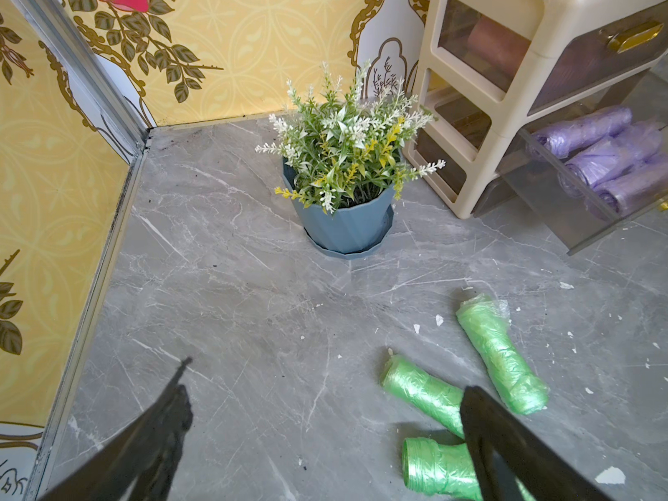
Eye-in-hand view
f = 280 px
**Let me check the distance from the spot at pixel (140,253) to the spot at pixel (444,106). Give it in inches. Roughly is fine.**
Best guess: 19 inches.

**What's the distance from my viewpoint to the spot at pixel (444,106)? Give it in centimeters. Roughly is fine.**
38 centimeters, roughly.

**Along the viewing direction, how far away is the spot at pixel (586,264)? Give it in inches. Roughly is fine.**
Somewhere near 15 inches.

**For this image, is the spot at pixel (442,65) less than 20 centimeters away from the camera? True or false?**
false

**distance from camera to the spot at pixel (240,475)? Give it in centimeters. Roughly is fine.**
It's roughly 29 centimeters from the lens.

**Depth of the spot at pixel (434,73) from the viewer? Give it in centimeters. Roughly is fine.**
36 centimeters.

